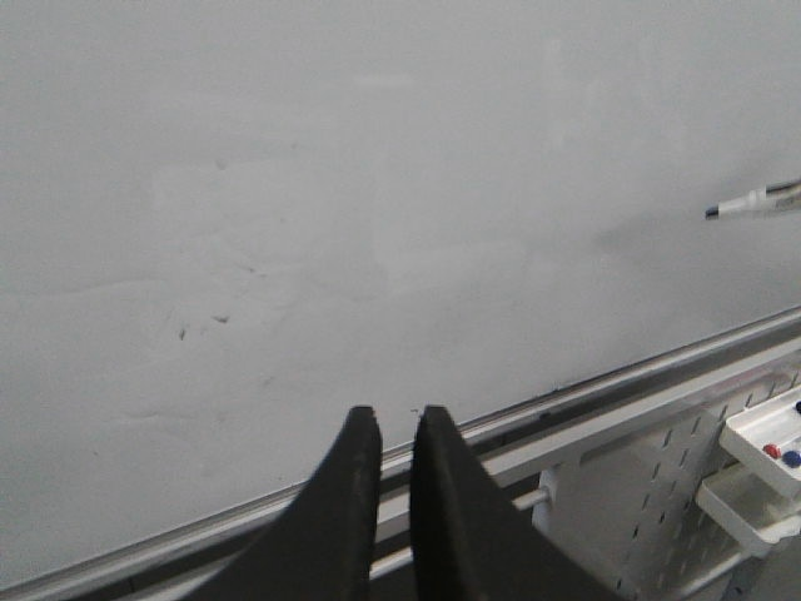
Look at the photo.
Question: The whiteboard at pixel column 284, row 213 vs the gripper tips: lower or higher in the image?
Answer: Higher

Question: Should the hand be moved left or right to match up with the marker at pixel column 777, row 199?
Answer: Right

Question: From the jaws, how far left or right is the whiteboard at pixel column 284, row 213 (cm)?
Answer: Left by 4.9 cm

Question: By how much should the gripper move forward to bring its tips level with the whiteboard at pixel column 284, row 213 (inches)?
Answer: 6.7 in

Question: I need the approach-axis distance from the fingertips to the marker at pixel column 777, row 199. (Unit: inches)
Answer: 8.0 in

